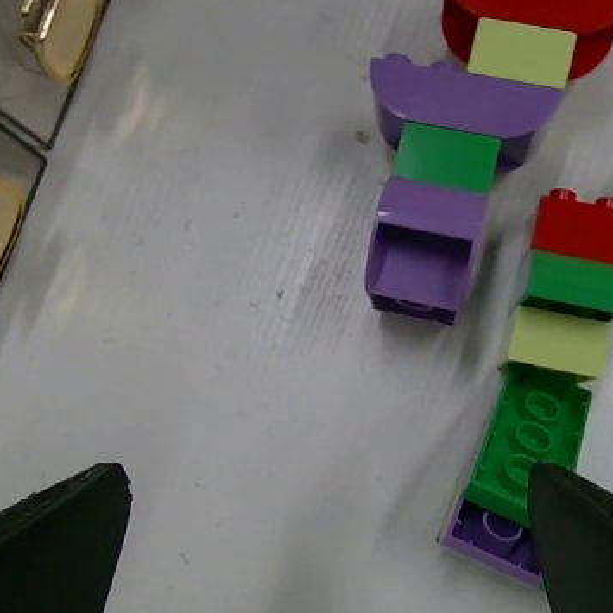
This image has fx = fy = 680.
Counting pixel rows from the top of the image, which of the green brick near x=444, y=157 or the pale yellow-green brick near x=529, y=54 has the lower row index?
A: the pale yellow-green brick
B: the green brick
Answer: A
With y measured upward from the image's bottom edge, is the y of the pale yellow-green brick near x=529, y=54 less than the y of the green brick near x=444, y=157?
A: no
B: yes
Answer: A
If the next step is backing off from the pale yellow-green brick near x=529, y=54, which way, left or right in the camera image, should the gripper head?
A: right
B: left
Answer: B
